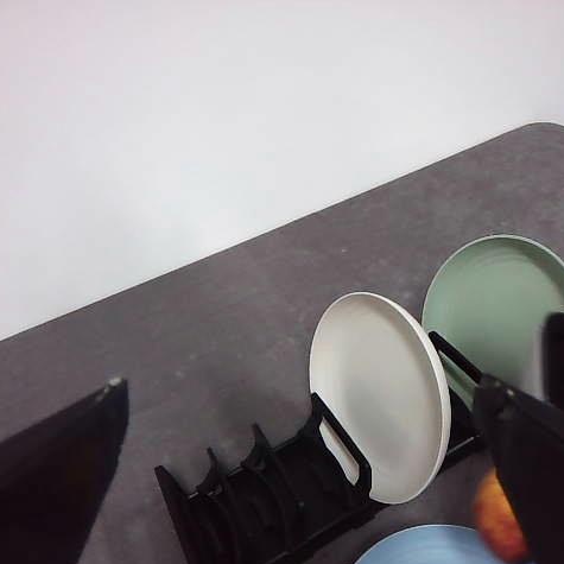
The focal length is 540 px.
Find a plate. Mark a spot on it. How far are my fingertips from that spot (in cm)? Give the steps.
Where the fingertips would meet: pixel (307, 415), depth ~ 12.3 cm
Plate: pixel (493, 293), depth ~ 60.1 cm
Ahead = object depth - fingertip depth = 60.1 - 12.3 = 47.8 cm
Right of the fingertips ~ 21.0 cm
Down from the fingertips ~ -2.0 cm
Straight-line distance = sqrt(ahead**2 + right**2 + down**2) = sqrt(47.8**2 + 21.0**2 + (-2.0)**2) = 52.2 cm
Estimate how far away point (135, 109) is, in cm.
73.5
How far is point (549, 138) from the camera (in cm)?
107.8
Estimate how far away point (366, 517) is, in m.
0.533
